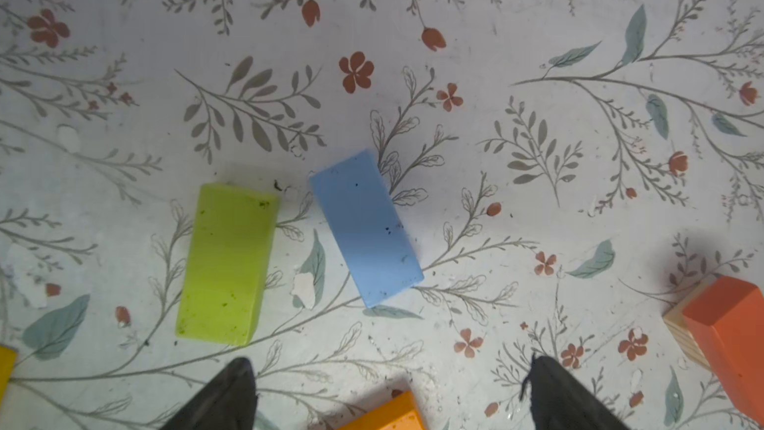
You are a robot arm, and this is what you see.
Which direction, right or left, would a robot push the blue block at pixel [350, 188] to get it to the green block at pixel [234, 225]?
A: right
B: left
Answer:
B: left
Which horizontal direction does the green block at pixel [234, 225] take toward the orange block at pixel [728, 318] in this image, right or left?
A: left
B: right
Answer:
B: right
To avoid the green block at pixel [234, 225], does the gripper need to move down or up in the image?
A: up
B: down
Answer:
B: down
